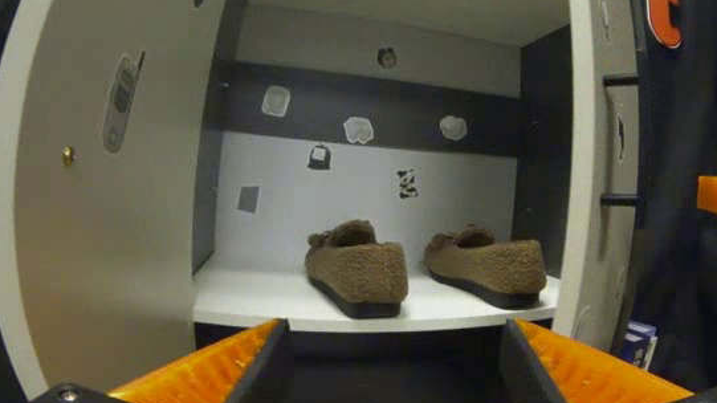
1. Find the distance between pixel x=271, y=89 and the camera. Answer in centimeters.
59.9 cm
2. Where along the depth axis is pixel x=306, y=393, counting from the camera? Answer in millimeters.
510 mm
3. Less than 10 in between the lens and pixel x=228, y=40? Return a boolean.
False
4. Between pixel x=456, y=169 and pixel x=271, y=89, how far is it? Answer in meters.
0.323 m
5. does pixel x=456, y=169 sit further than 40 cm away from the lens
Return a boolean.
True
